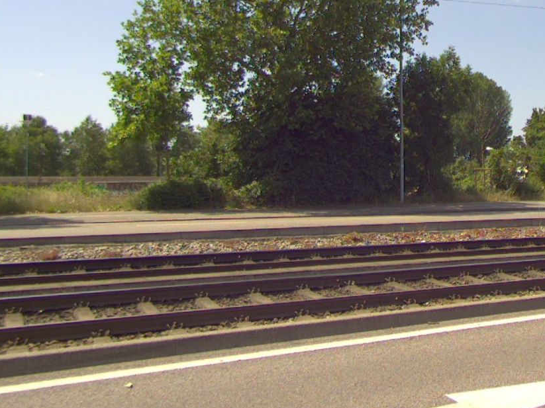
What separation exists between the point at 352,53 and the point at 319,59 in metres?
1.81

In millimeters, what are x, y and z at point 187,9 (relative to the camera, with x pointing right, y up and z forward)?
(-3295, 7382, 26045)

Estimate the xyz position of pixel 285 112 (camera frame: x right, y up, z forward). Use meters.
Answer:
(0.60, 3.82, 28.13)

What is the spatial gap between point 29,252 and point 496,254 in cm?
769

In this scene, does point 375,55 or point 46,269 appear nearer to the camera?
point 46,269

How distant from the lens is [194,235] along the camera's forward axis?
41.7 ft

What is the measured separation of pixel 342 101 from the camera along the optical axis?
2791 cm

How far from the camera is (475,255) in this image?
10.6 m

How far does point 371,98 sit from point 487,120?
978 centimetres

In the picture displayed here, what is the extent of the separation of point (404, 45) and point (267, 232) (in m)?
18.2

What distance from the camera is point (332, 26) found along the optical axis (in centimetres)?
2729

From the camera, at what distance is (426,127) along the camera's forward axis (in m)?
31.7

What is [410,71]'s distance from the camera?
31576 mm

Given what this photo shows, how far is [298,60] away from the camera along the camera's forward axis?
96.6ft

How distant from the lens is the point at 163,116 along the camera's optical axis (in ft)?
84.4

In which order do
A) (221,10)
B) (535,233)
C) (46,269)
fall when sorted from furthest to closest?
(221,10), (535,233), (46,269)

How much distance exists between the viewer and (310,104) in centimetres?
2861

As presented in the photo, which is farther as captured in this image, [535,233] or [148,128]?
[148,128]

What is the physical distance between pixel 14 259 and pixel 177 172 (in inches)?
890

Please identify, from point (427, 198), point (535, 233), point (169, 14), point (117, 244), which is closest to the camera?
point (117, 244)

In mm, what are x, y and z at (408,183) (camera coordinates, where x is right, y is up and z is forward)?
(6813, 962, 32195)

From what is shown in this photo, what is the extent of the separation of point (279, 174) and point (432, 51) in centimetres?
1075

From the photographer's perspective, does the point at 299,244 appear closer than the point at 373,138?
Yes
